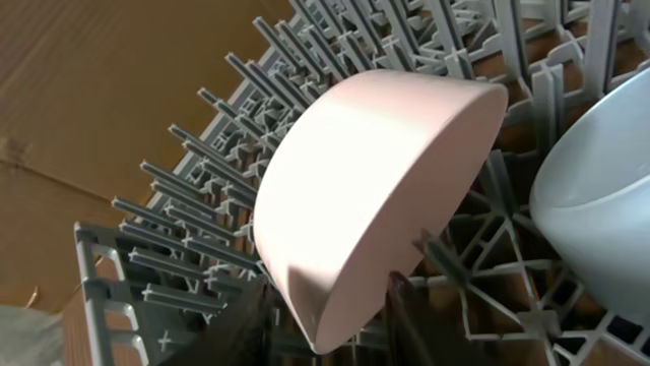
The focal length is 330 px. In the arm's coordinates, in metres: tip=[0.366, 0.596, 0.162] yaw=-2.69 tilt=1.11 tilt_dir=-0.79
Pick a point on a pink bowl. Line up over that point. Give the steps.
Pink bowl: at (380, 156)
Where the gripper would land: (321, 302)
Error right in the picture ~ 0.029 m
Error up in the picture ~ 0.030 m
Picture right, in the arm's axes = (cos(yaw), sin(yaw)) = (cos(-2.69), sin(-2.69)) = (-0.900, -0.436)
Picture up, in the arm's axes = (-sin(yaw), cos(yaw)) = (0.436, -0.900)
Move = error right * picture right + error up * picture up = 0.029 * (-0.900, -0.436) + 0.030 * (0.436, -0.900) = (-0.013, -0.040) m
Target = tip + move = (0.366, 0.596) + (-0.013, -0.040) = (0.353, 0.556) m
Length of the move = sqrt((-0.013)**2 + (-0.040)**2) = 0.042 m
Lined up before moving (within 0.02 m)? 0.042 >= 0.02, so no
